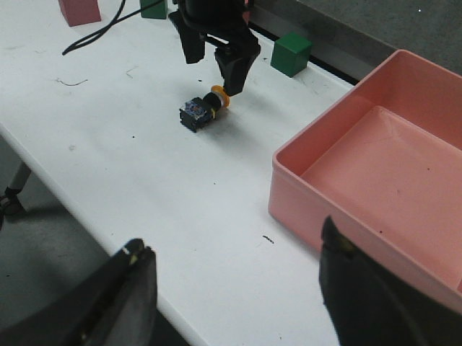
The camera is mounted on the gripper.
> The pink bin at column 376, row 163: left or right of the hand?
right
> Along the line the hand is pointing, how far ahead of the fingertips does the pink bin at column 376, row 163 lie? Give it in centimeters. Number only.
37.7
